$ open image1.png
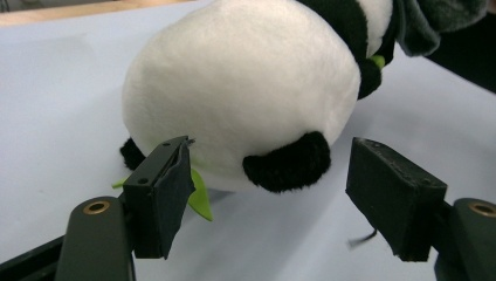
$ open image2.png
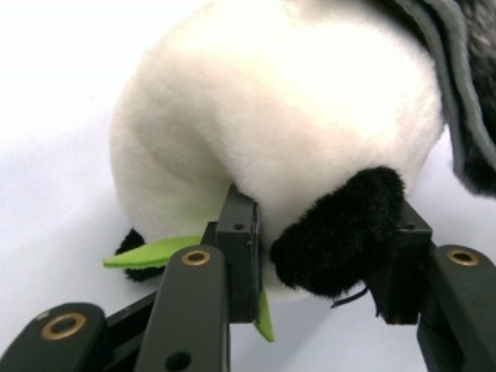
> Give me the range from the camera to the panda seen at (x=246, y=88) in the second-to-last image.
Its depth is about 12.6 cm.
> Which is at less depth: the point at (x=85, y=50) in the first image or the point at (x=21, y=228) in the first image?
The point at (x=21, y=228) in the first image is closer.
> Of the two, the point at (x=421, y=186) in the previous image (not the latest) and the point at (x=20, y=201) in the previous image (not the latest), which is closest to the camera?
That's the point at (x=421, y=186) in the previous image (not the latest).
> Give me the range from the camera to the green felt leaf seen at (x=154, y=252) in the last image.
10.3 cm, roughly.
